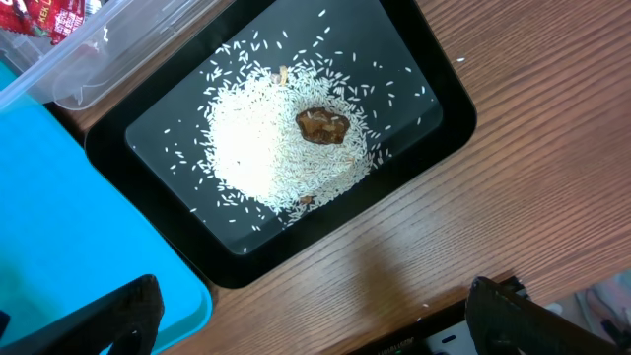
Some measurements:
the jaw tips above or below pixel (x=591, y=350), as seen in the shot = above
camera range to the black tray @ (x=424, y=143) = 29.0 cm
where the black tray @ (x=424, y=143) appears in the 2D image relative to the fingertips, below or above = above
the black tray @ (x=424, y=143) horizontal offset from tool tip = right by 10.0 cm
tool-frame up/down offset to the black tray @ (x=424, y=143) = down by 2.2 cm
